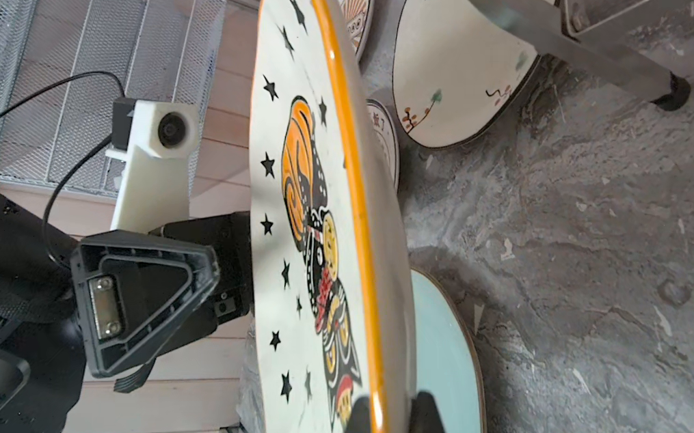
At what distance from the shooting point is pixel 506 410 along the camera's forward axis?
0.284 meters

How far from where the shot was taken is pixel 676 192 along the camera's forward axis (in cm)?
20.3

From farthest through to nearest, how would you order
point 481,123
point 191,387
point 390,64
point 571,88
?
1. point 191,387
2. point 390,64
3. point 481,123
4. point 571,88

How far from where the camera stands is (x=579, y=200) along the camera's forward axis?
0.251 metres

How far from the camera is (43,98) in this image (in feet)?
2.240

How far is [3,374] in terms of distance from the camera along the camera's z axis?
0.326m

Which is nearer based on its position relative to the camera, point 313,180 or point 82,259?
point 313,180

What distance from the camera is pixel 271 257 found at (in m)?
0.205

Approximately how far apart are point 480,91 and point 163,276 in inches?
9.34

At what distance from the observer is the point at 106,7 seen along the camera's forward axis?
674 mm

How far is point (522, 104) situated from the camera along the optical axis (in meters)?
0.298

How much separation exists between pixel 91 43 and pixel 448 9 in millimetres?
543

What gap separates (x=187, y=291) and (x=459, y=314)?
167 millimetres

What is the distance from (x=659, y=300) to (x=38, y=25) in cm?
78.7

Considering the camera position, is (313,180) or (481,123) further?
(481,123)

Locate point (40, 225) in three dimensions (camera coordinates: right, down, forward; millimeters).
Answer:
(-195, 2, 316)

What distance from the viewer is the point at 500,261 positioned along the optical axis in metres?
0.303

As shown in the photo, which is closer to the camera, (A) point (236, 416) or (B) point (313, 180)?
(B) point (313, 180)

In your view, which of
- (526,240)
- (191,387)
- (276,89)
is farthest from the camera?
(191,387)

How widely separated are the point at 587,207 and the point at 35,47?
73.8 centimetres

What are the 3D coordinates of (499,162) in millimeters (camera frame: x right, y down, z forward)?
(107, -36, 312)

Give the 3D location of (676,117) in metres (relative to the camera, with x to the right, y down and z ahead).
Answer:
(0.160, -0.045, 0.205)

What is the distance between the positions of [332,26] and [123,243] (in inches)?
6.99
